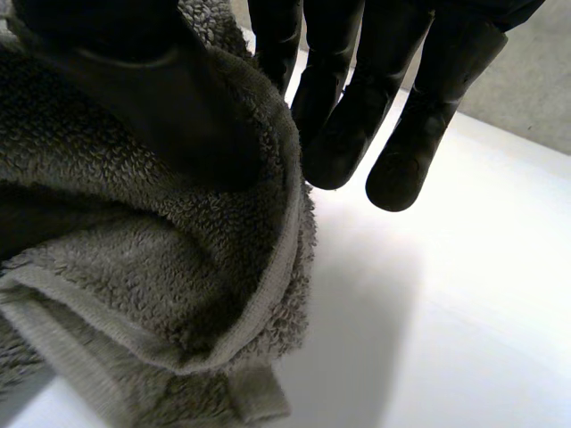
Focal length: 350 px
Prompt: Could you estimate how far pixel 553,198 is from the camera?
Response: 43.8 cm

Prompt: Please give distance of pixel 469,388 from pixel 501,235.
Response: 17.7 cm

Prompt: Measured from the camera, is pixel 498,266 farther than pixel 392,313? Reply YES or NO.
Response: YES

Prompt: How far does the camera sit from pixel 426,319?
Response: 28.1 cm

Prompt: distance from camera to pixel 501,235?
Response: 36.5 cm

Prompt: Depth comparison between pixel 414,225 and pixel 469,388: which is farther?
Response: Pixel 414,225

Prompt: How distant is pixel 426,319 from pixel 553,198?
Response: 29.3 cm

